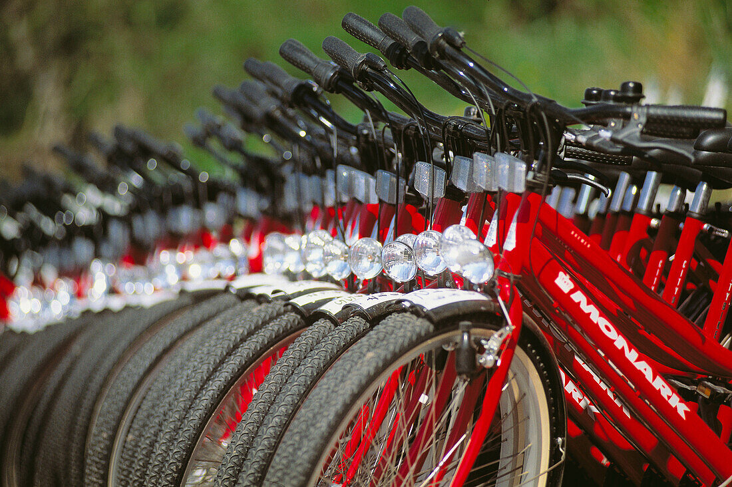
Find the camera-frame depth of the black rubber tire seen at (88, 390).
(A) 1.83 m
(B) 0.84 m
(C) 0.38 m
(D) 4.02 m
(A)
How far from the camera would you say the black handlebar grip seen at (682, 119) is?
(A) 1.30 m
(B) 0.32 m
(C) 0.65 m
(A)
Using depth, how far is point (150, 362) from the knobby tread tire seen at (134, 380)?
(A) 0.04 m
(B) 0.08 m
(A)
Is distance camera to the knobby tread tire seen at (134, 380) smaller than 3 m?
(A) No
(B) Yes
(B)
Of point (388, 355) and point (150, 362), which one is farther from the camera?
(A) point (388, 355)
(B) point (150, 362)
(B)
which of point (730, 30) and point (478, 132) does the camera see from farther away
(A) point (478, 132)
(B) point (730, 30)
(B)
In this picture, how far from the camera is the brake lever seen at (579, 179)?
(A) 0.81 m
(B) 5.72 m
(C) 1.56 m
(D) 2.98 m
(C)
